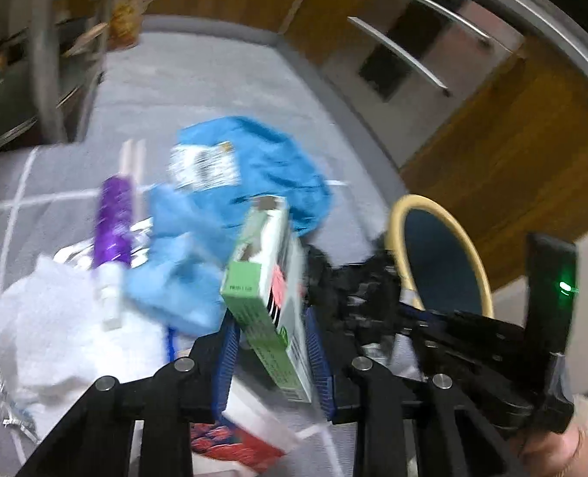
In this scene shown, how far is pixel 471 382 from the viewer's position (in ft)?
0.329

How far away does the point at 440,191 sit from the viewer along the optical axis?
2.102ft

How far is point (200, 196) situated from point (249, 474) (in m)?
0.222

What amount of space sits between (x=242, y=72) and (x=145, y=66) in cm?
38.4

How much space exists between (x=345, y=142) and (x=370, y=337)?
87.4 centimetres

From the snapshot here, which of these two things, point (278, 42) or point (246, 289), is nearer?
point (246, 289)

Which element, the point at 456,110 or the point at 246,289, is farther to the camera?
the point at 456,110

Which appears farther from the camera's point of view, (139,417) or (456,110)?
(456,110)

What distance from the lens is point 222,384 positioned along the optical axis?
7.0 cm

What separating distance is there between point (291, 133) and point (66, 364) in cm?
81.3

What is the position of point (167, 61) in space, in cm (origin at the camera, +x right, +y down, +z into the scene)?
(-45.5, -68.0, 75.6)

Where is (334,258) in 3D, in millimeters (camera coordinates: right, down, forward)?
(43, 21, 277)

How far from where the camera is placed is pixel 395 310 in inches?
7.03

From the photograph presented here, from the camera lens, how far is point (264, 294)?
0.278 feet

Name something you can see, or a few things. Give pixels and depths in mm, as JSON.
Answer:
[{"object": "purple bottle", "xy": [116, 222], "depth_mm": 152}]

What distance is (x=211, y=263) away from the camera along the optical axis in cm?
16.7

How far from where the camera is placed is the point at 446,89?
21.90 inches

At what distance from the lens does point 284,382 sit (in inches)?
4.95
